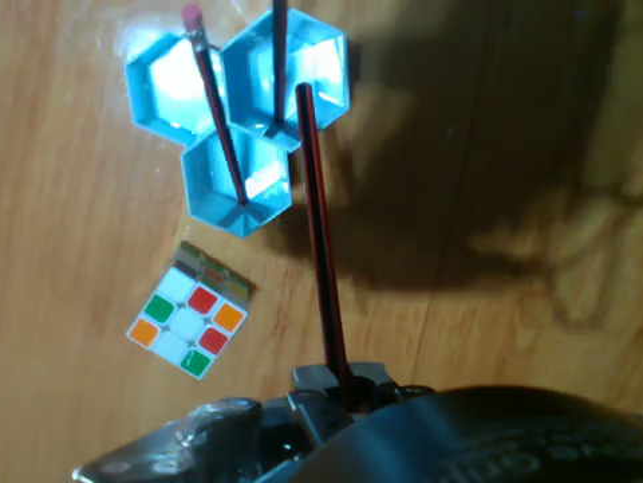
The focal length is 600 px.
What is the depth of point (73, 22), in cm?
37.0
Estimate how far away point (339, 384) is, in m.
0.17
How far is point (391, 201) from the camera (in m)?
0.40
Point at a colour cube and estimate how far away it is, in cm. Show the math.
Position in the image: (189, 321)
Opposite edges: (166, 358), (222, 267)
Apparent span = sqrt((222 - 166)^2 + (358 - 267)^2) = 107 px
Real span ≈ 6.9 cm
Depth = focal length * real span / apparent span = 600 * 6.9 / 107 = 38.7 cm
